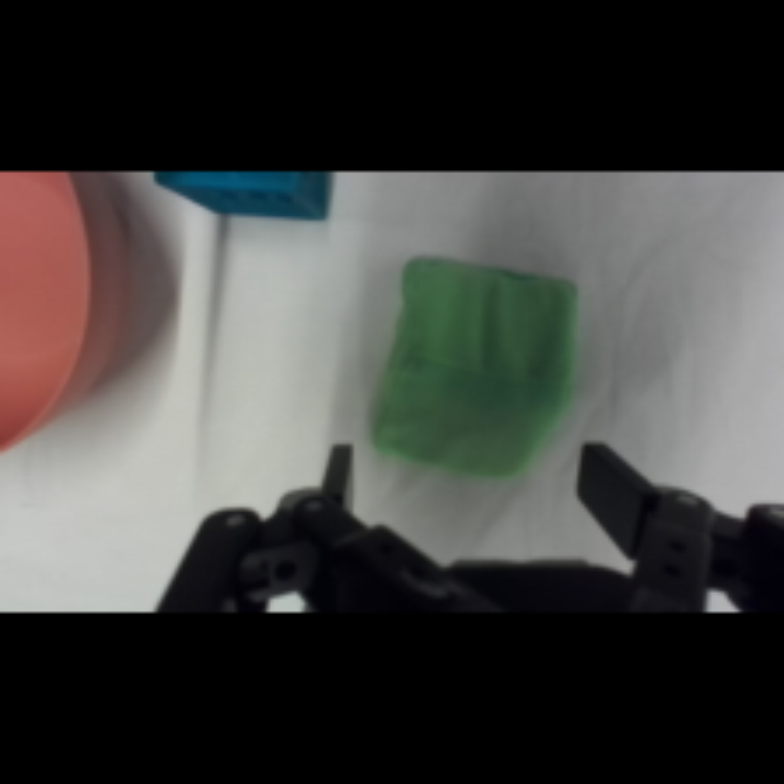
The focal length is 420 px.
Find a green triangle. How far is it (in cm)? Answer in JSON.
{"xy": [477, 369], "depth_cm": 17.0}
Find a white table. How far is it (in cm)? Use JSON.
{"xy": [701, 299], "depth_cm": 20.4}
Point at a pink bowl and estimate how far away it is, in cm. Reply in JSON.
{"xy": [43, 299], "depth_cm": 22.0}
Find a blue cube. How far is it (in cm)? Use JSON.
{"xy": [246, 194], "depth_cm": 16.7}
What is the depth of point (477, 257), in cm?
20.6
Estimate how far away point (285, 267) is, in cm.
21.2
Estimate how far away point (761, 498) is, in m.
0.22
